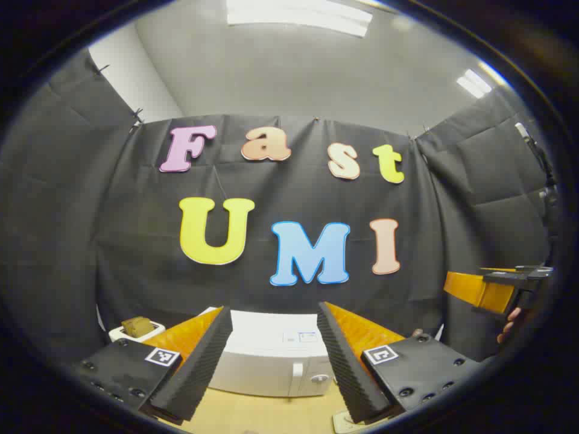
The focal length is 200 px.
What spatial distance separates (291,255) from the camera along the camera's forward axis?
82.2 cm

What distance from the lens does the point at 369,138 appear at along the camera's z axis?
1.069 meters

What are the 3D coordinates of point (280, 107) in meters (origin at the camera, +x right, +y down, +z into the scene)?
(-0.086, -1.567, 2.065)

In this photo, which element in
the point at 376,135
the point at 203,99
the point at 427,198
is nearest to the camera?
the point at 427,198

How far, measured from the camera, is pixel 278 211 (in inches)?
34.12

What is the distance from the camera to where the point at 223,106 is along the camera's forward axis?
2033 millimetres

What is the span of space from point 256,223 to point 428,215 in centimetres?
94.6

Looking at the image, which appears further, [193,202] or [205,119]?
[205,119]

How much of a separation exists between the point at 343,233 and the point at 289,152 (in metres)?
0.534

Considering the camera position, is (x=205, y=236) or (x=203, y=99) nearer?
(x=205, y=236)

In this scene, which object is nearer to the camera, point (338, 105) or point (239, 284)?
point (239, 284)

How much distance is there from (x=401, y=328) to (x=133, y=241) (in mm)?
1438

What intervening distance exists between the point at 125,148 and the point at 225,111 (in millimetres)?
1801

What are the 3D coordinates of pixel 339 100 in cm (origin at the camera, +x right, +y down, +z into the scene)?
(62.9, -158.1, 185.8)

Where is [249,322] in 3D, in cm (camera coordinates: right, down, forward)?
(-11.6, 37.5, 50.7)

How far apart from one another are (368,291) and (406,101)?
94.65 inches

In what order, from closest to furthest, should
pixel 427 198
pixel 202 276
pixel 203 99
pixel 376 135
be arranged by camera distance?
pixel 202 276 < pixel 427 198 < pixel 376 135 < pixel 203 99

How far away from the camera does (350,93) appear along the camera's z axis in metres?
1.733

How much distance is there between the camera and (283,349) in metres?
0.356

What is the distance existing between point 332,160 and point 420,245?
70.4 centimetres

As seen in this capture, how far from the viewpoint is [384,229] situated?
89.8cm

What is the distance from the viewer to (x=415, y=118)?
1.801 metres

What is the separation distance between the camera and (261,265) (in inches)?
31.57
